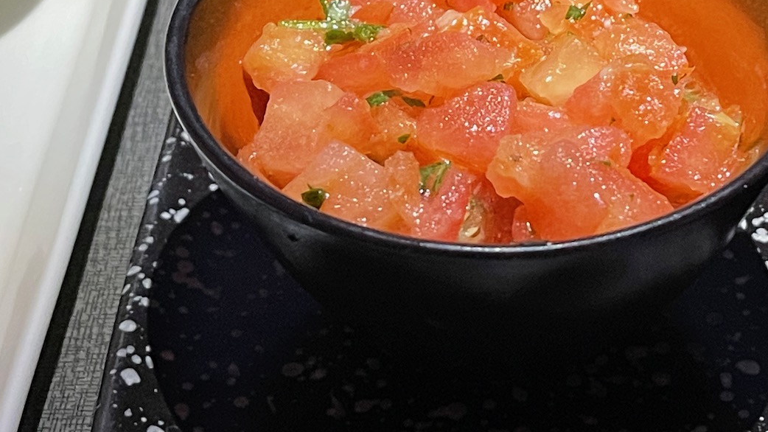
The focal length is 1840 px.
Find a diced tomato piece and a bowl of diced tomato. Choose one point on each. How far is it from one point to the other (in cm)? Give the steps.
Diced tomato piece: pixel (576, 191), depth ≈ 29.9 cm
Bowl of diced tomato: pixel (494, 98), depth ≈ 31.7 cm
Gap across the image ≈ 2.0 cm
Depth gap = 31.7 − 29.9 = 1.8 cm
Distance = √(gap across the image² + depth gap²) = √(2.0² + 1.8²) = 2.7 cm
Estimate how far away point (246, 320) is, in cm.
33.9
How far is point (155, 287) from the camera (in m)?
0.344
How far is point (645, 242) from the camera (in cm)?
29.1
